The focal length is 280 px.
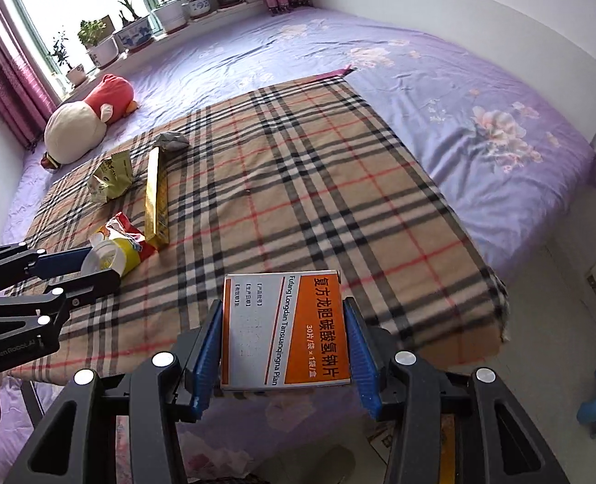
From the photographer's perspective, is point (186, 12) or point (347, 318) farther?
point (186, 12)

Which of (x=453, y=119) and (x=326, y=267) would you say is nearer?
(x=326, y=267)

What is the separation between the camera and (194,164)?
29.1 cm

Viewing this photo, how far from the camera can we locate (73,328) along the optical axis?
19.1cm

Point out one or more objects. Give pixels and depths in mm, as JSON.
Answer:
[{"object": "purple sheet", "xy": [470, 84], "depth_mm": 694}, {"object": "plush toy", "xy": [86, 121], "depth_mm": 835}]

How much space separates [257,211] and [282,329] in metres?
0.140

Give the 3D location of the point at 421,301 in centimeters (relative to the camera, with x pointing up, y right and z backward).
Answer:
(-3.7, 7.6, -15.8)

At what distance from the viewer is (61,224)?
0.295m

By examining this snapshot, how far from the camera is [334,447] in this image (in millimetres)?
678

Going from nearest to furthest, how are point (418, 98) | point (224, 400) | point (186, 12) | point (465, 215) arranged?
1. point (224, 400)
2. point (465, 215)
3. point (418, 98)
4. point (186, 12)

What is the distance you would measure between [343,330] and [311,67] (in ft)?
3.515

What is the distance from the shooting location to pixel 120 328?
7.27 inches

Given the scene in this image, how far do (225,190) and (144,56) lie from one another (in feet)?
5.634

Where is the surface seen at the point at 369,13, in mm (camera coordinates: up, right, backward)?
(1192, 392, -1079)

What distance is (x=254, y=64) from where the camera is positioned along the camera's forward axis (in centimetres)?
101.6

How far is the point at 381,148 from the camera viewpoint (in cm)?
24.5

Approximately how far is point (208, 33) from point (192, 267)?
183.0 cm

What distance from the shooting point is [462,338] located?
0.488ft
